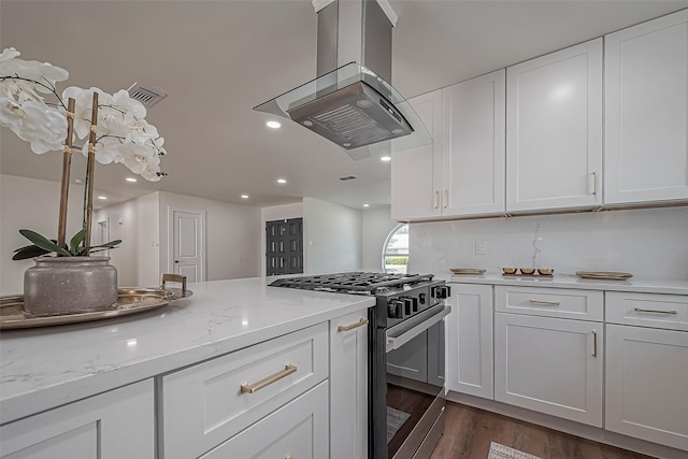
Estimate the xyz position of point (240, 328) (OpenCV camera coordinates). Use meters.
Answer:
(-0.25, 0.23, 0.70)

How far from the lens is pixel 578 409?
1659 millimetres

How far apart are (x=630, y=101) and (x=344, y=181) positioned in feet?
12.6

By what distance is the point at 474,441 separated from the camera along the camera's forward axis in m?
1.69

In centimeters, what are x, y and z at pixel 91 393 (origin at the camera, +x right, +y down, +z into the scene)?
(-38, 25, 44)

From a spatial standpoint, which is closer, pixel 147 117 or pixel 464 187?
pixel 464 187

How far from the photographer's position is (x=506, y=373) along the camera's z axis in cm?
186

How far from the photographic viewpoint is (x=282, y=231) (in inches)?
300

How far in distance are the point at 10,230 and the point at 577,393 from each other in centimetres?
738

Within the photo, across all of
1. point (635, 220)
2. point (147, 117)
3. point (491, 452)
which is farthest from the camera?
point (147, 117)

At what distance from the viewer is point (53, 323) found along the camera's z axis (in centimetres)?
64

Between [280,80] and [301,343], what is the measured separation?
2008 millimetres

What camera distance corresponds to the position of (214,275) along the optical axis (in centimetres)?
714

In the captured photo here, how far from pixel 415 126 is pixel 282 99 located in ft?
2.47

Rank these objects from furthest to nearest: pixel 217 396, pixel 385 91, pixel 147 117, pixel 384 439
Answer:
pixel 147 117, pixel 385 91, pixel 384 439, pixel 217 396

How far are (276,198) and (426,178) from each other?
4.90m

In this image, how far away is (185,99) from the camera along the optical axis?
2434 millimetres

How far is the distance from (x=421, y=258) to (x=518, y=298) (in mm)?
991

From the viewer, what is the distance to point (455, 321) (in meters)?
2.03

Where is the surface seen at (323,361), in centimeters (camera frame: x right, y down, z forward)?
(-6, 41, 91)

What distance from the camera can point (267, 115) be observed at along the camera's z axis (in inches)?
108

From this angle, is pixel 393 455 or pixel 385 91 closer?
pixel 393 455

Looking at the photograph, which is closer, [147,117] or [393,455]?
[393,455]
